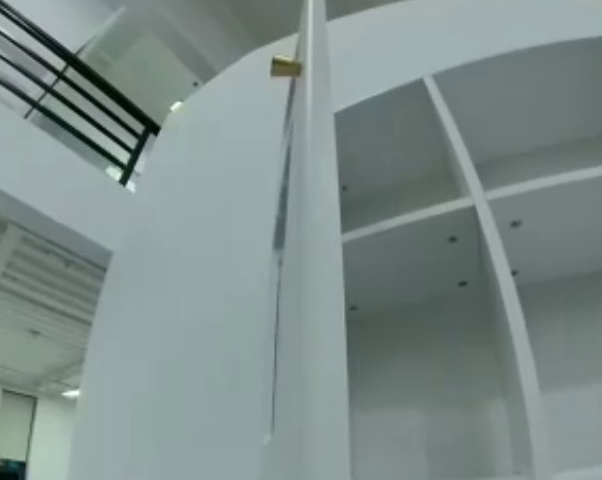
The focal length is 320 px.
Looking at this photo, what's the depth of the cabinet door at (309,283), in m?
Depth: 0.122 m.
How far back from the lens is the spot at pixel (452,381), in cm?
Approximately 45.0 cm.
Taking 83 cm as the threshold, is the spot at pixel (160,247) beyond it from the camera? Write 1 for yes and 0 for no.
1
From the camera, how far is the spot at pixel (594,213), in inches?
Looks like 13.4 in.
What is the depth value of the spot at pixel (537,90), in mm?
532 mm.
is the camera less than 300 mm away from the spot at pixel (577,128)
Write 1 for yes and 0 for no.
0
